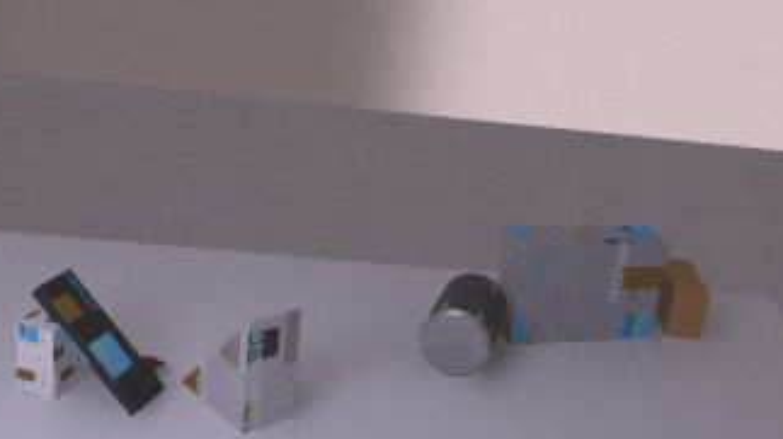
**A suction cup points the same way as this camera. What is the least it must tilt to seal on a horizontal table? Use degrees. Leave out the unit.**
70

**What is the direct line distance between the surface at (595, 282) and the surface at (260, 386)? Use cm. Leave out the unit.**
41.6

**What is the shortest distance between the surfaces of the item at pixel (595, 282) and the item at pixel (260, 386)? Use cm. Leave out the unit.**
29.2

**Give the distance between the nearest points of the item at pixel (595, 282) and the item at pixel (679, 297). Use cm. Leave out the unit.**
2.3

